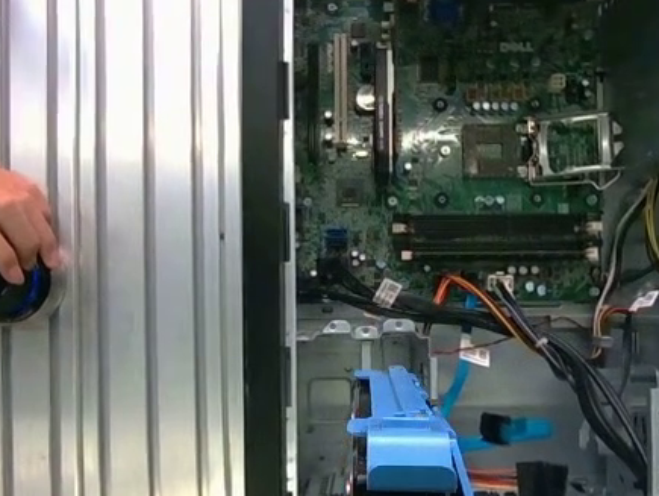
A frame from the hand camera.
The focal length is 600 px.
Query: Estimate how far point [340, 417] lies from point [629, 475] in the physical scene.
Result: About 21.6 cm
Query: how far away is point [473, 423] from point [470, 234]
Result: About 14.9 cm
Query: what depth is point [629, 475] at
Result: About 40.2 cm
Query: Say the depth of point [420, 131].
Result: About 47.5 cm
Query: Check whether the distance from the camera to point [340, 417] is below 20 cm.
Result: Nope
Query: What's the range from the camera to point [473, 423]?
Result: About 46.1 cm
